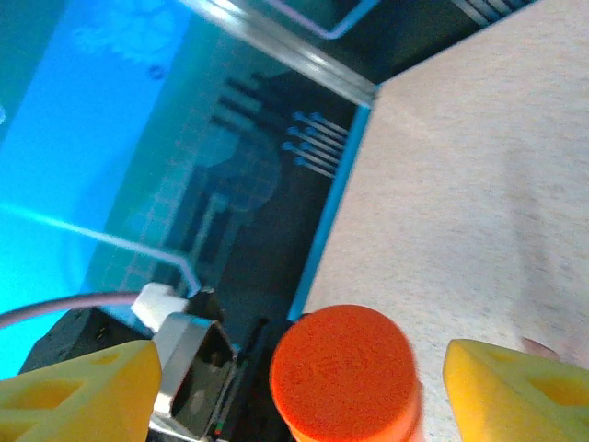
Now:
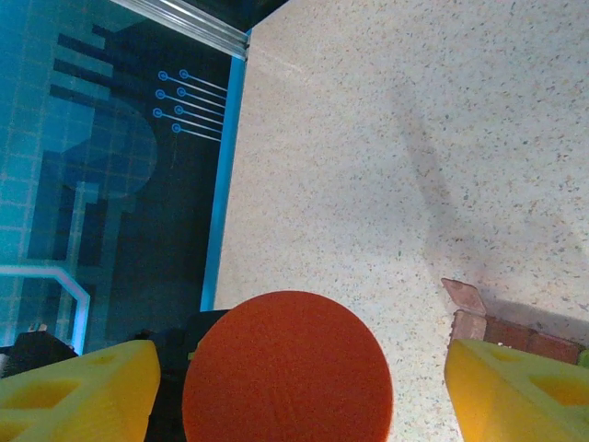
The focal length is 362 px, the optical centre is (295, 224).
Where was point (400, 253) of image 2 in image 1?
[488, 310]
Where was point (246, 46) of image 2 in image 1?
[374, 97]
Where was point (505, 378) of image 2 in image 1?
on the gripper
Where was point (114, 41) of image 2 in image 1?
[266, 85]
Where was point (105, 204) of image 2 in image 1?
[229, 215]
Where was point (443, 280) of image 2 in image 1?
[523, 339]
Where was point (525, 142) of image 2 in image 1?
out of view
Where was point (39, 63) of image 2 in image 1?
[208, 97]
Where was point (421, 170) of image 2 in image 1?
[523, 234]
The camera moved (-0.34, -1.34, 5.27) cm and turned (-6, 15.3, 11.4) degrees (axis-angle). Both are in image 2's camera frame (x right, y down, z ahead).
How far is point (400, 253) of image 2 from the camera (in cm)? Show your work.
In image 1: (488, 310)
Lens distortion: small
With the camera's turn undone = (488, 310) rotated by (6, -15.3, -11.4) degrees = (384, 238)
Parallax in x = 384 - 400 = -16 px
Pixels from centre = 384 - 295 = 89 px
Depth = (focal length * move right - pixels from centre * move ahead) / parallax = (362 * (-0.34) - 89 * 5.27) / (-16) = (-123.08 - 469.03) / (-16) = -592.11 / (-16) = 37.0 cm
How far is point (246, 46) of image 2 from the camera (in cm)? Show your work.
In image 1: (374, 97)
Lens distortion: small
With the camera's turn undone = (374, 97) rotated by (6, -15.3, -11.4) degrees = (247, 51)
Parallax in y = 51 - 46 = 5 px, too small to triangulate
Depth: about 76.7 cm
